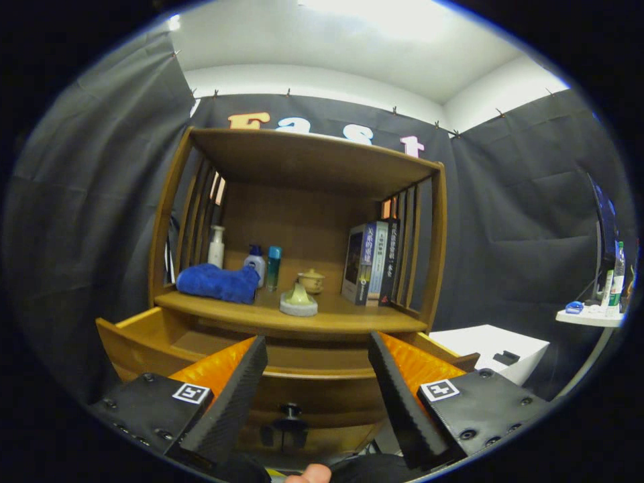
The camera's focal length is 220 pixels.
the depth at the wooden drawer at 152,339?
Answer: The camera is 0.24 m from the wooden drawer at 152,339.
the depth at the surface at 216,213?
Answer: The camera is 0.64 m from the surface at 216,213.
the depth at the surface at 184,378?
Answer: The camera is 0.07 m from the surface at 184,378.
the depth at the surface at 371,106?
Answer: The camera is 1.41 m from the surface at 371,106.
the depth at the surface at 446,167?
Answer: The camera is 1.37 m from the surface at 446,167.
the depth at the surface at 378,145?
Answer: The camera is 1.35 m from the surface at 378,145.
